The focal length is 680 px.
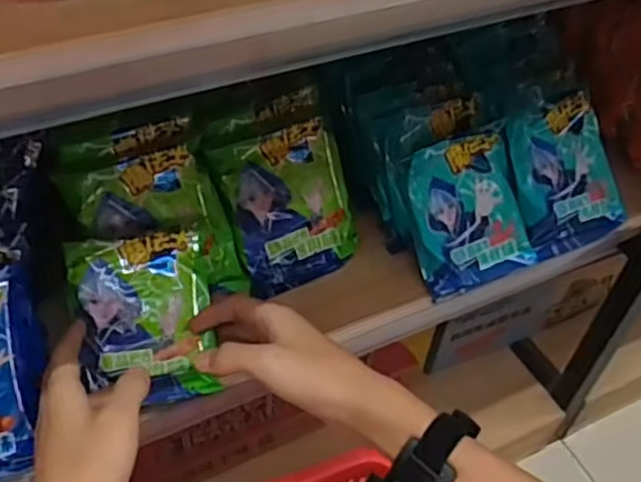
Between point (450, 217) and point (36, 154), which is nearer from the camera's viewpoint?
point (36, 154)

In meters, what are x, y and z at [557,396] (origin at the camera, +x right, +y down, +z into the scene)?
(0.314, 0.206, 0.939)

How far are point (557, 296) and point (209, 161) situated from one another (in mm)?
568

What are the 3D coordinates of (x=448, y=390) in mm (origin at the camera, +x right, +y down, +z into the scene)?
(183, 215, 1008)

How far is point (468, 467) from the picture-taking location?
0.428 metres

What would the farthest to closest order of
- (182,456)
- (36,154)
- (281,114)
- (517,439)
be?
(517,439) > (182,456) > (281,114) > (36,154)

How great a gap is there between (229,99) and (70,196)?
0.162 metres

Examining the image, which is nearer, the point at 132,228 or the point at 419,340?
the point at 132,228

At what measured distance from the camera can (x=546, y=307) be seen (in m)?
0.951

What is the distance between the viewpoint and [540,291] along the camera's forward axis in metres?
0.935

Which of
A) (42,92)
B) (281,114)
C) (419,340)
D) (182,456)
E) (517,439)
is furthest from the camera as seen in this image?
(517,439)

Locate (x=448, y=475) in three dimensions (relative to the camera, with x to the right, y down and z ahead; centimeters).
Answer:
(7.8, 14.3, 43.2)

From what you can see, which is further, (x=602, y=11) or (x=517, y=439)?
(x=517, y=439)

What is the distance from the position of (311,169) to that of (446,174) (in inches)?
4.90

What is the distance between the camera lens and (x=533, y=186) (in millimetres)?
669

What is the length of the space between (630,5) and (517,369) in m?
0.494

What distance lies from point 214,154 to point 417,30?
0.825 ft

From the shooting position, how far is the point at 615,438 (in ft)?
3.647

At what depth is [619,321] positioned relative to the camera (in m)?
0.810

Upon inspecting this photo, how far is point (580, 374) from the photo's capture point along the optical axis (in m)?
0.895

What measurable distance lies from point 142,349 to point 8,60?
290 mm

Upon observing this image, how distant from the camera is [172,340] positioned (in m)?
0.559

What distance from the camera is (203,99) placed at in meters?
0.590
